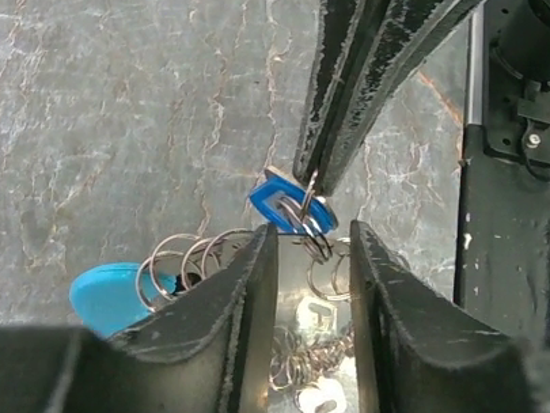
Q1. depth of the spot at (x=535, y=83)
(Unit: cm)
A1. 39.6 cm

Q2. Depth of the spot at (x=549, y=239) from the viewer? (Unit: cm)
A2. 35.5 cm

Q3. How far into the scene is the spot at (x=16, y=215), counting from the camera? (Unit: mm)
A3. 336 mm

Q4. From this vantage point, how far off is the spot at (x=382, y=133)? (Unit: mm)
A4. 384 mm

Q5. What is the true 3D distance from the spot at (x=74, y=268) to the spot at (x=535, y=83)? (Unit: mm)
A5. 355 mm

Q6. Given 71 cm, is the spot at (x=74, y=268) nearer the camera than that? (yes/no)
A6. Yes

